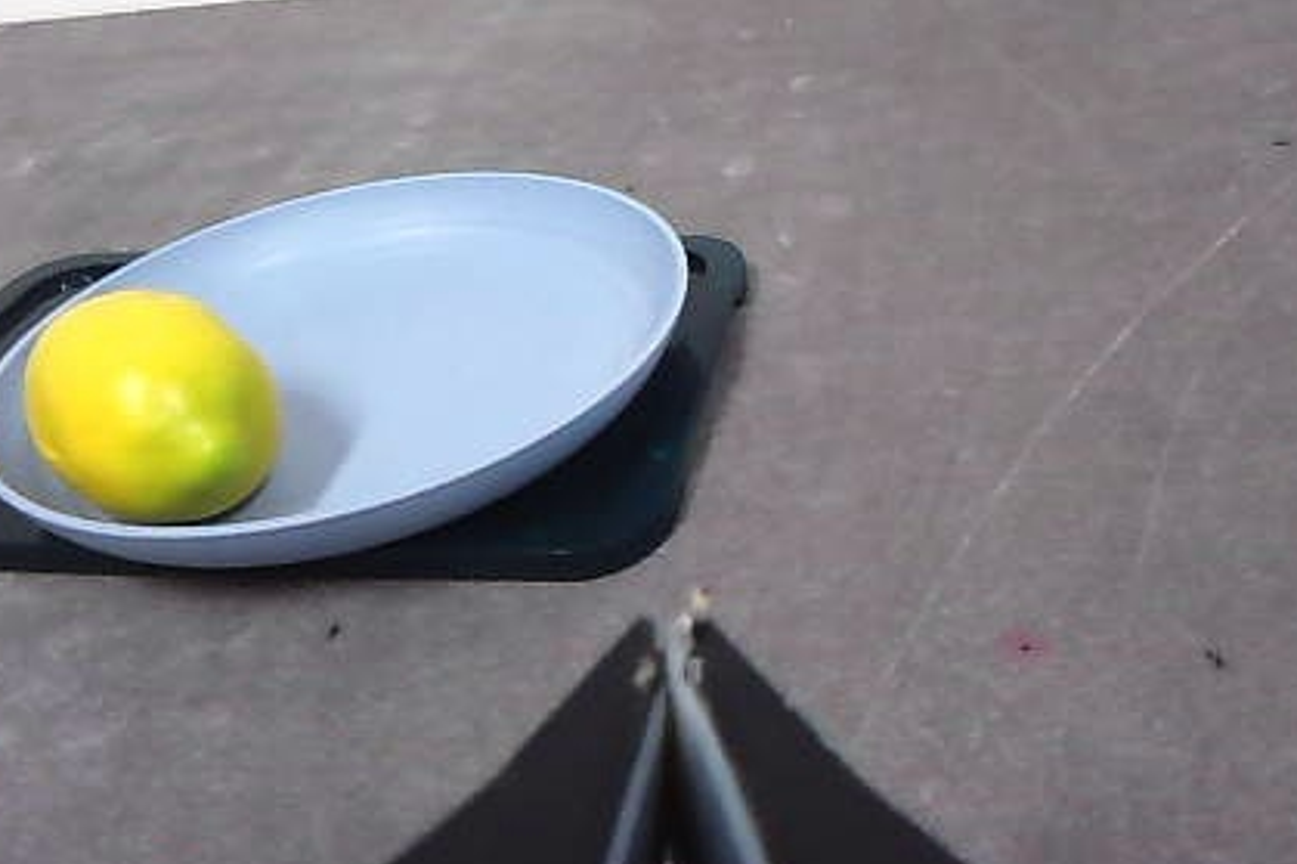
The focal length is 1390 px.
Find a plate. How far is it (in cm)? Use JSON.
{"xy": [456, 326], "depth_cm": 42.6}
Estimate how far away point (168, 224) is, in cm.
55.6
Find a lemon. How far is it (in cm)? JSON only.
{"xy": [156, 407], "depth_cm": 32.8}
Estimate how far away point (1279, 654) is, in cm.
28.5
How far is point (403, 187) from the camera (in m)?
0.475
